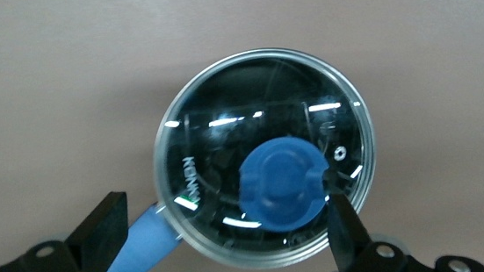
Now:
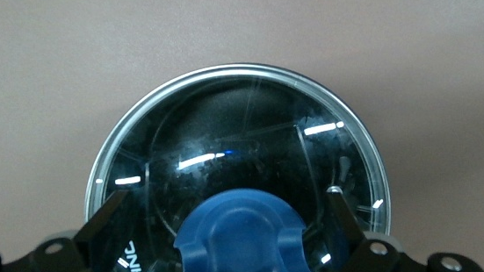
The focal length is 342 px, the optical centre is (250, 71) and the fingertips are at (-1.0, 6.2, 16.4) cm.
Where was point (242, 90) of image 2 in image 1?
[267, 68]
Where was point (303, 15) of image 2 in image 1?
[324, 14]
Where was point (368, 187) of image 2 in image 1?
[360, 154]
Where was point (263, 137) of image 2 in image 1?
[277, 108]
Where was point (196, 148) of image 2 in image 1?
[230, 110]
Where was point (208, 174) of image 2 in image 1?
[238, 130]
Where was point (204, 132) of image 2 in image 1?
[235, 98]
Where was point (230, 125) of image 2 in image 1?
[255, 95]
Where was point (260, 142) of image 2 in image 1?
[274, 112]
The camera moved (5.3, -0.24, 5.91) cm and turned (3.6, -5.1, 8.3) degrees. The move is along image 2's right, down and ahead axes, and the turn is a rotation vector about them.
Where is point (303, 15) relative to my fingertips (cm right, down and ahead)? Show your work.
Same point in image 1: (324, 14)
Lens distortion: small
Without the rotation = (324, 14) rotated by (-3.6, 5.1, -8.3) degrees = (348, 22)
Shift in x = 348 − 303 = 45 px
Pixels from centre = 348 − 250 = 98 px
Depth = (focal length × move right − pixels from centre × move ahead) / shift = (342 × 5.3 − 98 × 5.91) / 45 = (1812.6 − 579.18) / 45 = 1233.42 / 45 = 27.4 cm
Right of the camera = (x − centre x) × depth / focal length = (303 − 250) × 27.4 / 342 = 4.2 cm
Down from the camera = (y − centre y) × depth / focal length = (15 − 71) × 27.4 / 342 = -4.5 cm
Offset = (right, down, depth) − fingertips = (4.2, -4.5, 27.4) − (-1.0, 6.2, 16.4) = (5.2, -10.7, 11.0) cm
Between the fingers? no
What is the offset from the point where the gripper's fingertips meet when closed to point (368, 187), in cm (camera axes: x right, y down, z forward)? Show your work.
Same point in image 1: (360, 154)
Lens distortion: small
Without the rotation = (360, 154) rotated by (-3.6, 5.1, -8.3) degrees = (410, 160)
Shift in x = 410 − 368 = 42 px
Pixels from centre = 410 − 250 = 160 px
Depth = (focal length × move right − pixels from centre × move ahead) / shift = (342 × 5.3 − 160 × 5.91) / 42 = (1812.6 − 945.6) / 42 = 867 / 42 = 20.6 cm
Right of the camera = (x − centre x) × depth / focal length = (368 − 250) × 20.6 / 342 = 7.1 cm
Down from the camera = (y − centre y) × depth / focal length = (187 − 71) × 20.6 / 342 = 7.0 cm
Offset = (right, down, depth) − fingertips = (7.1, 7.0, 20.6) − (-1.0, 6.2, 16.4) = (8.1, 0.8, 4.2) cm
Between the fingers? no
